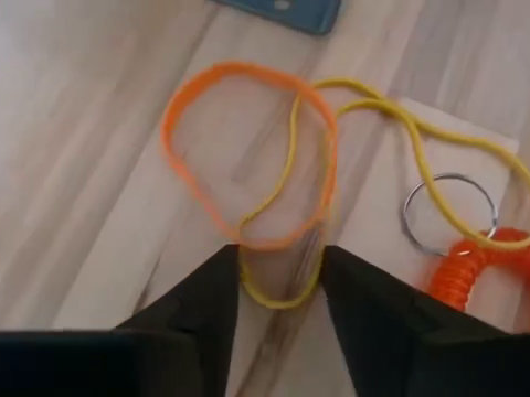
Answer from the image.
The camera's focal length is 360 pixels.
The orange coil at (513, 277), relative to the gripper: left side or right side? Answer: right
